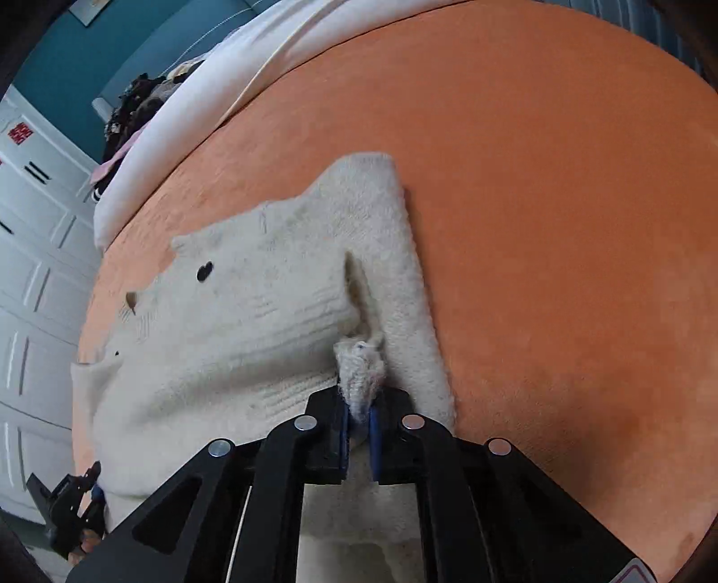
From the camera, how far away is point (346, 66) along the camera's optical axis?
0.338 metres

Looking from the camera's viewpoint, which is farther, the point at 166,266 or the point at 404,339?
the point at 166,266

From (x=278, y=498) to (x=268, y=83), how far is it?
2.400 feet

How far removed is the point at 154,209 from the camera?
1.501 ft

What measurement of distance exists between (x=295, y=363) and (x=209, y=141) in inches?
23.42

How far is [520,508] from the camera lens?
44 millimetres

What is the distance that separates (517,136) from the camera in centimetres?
14.5

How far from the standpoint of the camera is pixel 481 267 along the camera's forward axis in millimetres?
123

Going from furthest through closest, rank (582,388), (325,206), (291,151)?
(291,151) > (325,206) > (582,388)

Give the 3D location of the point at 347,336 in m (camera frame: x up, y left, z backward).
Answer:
(-0.015, 0.005, -0.120)

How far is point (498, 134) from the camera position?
0.152 meters

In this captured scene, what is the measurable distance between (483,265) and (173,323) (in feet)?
0.775

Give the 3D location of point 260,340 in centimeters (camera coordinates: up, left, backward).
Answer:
(-1.9, 5.0, -13.3)

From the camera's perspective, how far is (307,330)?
12.2 cm

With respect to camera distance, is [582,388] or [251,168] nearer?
[582,388]

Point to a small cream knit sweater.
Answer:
(251, 314)

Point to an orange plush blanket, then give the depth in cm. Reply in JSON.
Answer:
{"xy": [560, 202], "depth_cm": 11.6}

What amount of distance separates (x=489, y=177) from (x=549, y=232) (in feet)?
0.168

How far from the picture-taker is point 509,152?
143mm
